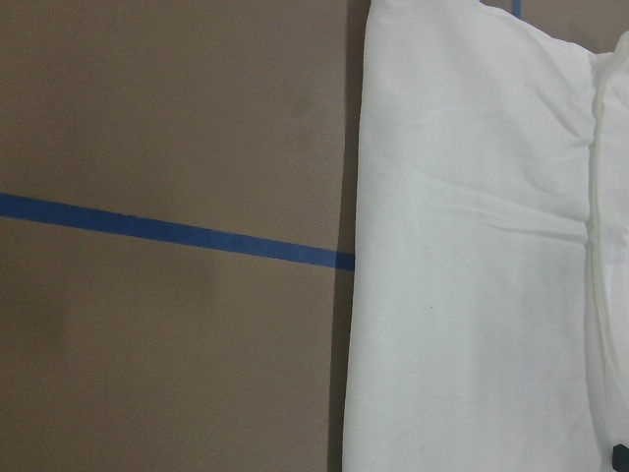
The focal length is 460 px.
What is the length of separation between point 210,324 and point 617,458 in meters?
0.327

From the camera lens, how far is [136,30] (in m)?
0.228

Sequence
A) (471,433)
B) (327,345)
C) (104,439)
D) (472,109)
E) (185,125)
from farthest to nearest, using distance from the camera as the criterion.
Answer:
(472,109) → (471,433) → (327,345) → (185,125) → (104,439)

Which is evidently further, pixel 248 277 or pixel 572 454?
pixel 572 454

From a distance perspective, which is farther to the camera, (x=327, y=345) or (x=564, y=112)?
(x=564, y=112)

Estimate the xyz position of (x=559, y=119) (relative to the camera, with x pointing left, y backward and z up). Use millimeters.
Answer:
(-192, -359, 94)

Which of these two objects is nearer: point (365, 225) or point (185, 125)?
point (185, 125)

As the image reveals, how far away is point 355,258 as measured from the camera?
0.268 meters

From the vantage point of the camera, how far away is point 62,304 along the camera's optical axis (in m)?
0.201

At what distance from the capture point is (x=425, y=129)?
0.961 feet

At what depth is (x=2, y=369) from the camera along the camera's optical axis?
0.189 metres

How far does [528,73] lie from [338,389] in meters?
0.273

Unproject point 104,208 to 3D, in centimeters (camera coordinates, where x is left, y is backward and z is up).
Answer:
(9.8, -21.2, 1.4)

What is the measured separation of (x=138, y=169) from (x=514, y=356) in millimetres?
265

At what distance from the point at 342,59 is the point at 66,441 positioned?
24.8cm

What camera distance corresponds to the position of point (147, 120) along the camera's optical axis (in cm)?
22.5

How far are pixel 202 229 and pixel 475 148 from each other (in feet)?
0.643

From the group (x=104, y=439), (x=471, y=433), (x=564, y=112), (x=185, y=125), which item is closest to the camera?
(x=104, y=439)

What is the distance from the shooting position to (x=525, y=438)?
308 millimetres

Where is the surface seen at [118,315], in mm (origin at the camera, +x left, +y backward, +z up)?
(90, -210, -35)

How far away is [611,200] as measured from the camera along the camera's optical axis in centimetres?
38.2

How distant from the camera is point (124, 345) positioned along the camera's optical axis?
0.687 feet

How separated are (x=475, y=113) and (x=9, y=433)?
0.318 m
